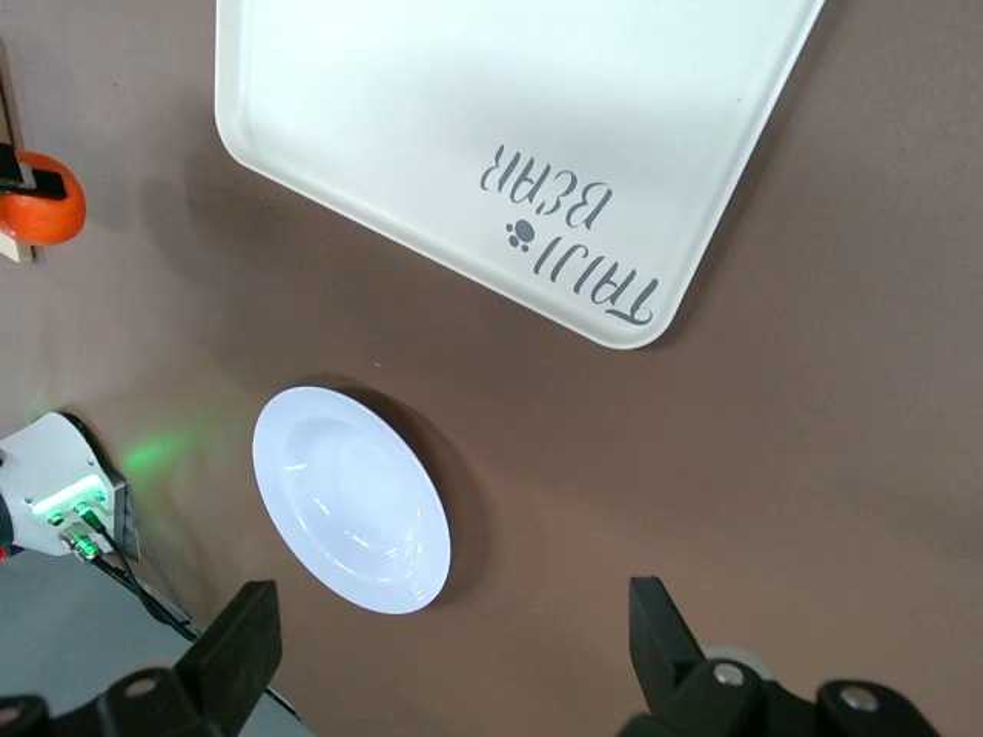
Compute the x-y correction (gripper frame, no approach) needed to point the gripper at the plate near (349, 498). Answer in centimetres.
11.8cm left / 9.9cm down
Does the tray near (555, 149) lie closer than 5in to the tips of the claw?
no
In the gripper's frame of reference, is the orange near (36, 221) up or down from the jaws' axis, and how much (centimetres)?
13.6cm up
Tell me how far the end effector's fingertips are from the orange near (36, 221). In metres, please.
about 0.447m
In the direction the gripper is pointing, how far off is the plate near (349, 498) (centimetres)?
about 36.6cm
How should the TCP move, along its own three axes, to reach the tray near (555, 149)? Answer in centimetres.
4.8cm right / 16.6cm up / 20.2cm forward
